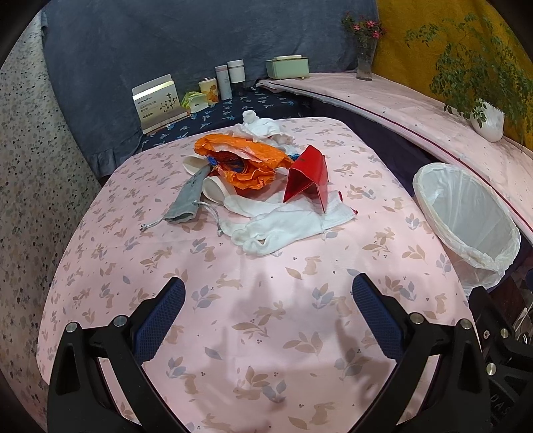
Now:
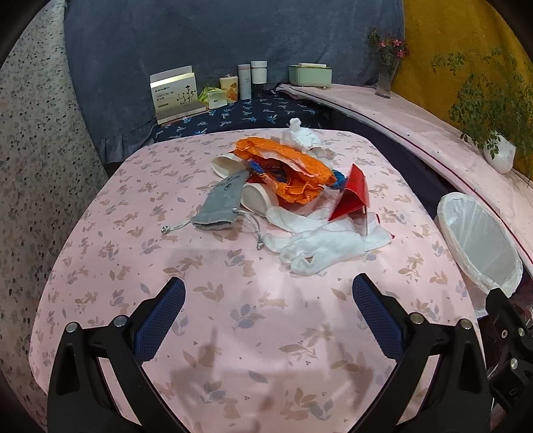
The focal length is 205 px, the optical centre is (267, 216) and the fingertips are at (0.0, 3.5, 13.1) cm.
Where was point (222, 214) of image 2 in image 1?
[185, 207]
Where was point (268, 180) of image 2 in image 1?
[220, 171]
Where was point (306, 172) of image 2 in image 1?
[255, 159]
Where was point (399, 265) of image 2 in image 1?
[365, 242]
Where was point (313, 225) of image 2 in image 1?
[270, 209]
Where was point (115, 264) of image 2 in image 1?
[104, 263]
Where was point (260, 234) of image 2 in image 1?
[218, 221]
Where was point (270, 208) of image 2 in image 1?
[227, 196]
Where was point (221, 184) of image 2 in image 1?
[189, 181]
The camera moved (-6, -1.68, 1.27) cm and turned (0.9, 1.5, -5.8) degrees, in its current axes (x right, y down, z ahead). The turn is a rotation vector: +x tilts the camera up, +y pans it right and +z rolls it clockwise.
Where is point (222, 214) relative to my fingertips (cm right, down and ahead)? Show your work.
Match in image 1: (185, 207)
Lens distortion: too large to triangulate
Estimated depth ≈ 24.3 cm
Right of the camera = (x - centre x) * depth / focal length = (222 - 267) * 24.3 / 205 = -5.3 cm
Down from the camera = (y - centre y) * depth / focal length = (214 - 216) * 24.3 / 205 = -0.2 cm
Offset = (right, down, depth) - fingertips = (-5.3, -0.2, 24.3) - (0.0, 3.5, 13.1) = (-5.3, -3.7, 11.2) cm
Between the fingers? no
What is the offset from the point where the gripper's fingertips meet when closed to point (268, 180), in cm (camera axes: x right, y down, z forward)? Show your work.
Match in image 1: (220, 171)
Lens distortion: small
Without the rotation = (220, 171) rotated by (-0.9, -1.5, 5.8) degrees = (219, 169)
Shift in x = 219 - 268 = -49 px
Pixels from centre = 219 - 267 = -48 px
Depth = (focal length * move right - pixels from centre * move ahead) / shift = (205 * (-6) - (-48) * 1.27) / (-49) = (-1230 - (-60.96)) / (-49) = -1169.04 / (-49) = 23.9 cm
Right of the camera = (x - centre x) * depth / focal length = (268 - 267) * 23.9 / 205 = 0.1 cm
Down from the camera = (y - centre y) * depth / focal length = (180 - 216) * 23.9 / 205 = -4.2 cm
Offset = (right, down, depth) - fingertips = (0.1, -4.2, 23.9) - (0.0, 3.5, 13.1) = (0.1, -7.7, 10.8) cm
Between the fingers? no
